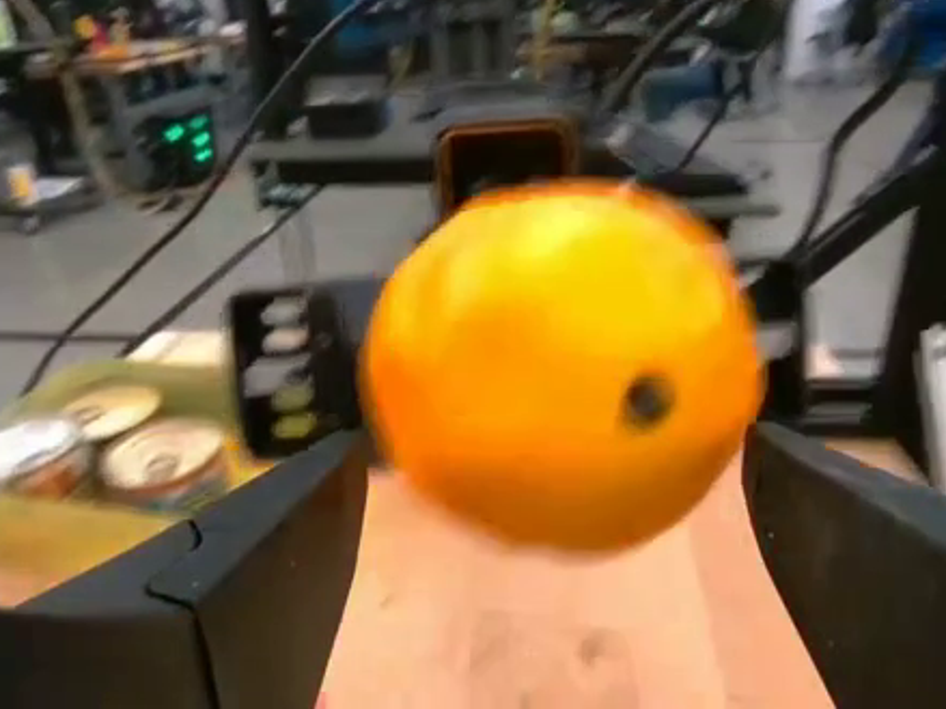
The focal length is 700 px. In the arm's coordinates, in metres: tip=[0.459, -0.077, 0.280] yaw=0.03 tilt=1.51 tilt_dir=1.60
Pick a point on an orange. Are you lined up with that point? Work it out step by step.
Orange: pixel (557, 365)
Where the gripper would land if lowered vertically: (550, 450)
Offset right in the picture ≈ 0.000 m
Offset up in the picture ≈ -0.009 m (as if seen from straight overhead; perspective puts the point's pixel above the landing spot)
Picture right, in the arm's axes = (cos(yaw), sin(yaw)) = (cos(0.03), sin(0.03)) = (1.000, 0.030)
Picture up, in the arm's axes = (-sin(yaw), cos(yaw)) = (-0.030, 1.000)
Move = offset right · picture right + offset up · picture up = 0.000 · (1.000, 0.030) + (-0.009) · (-0.030, 1.000) = (0.000, -0.009) m
Target = tip + move = (0.459, -0.077) + (0.000, -0.009) = (0.459, -0.086) m
Length of the move = √(0.000² + (-0.009)²) = 0.009 m
Lined up (within 0.02 m)? 0.009 < 0.02, so yes
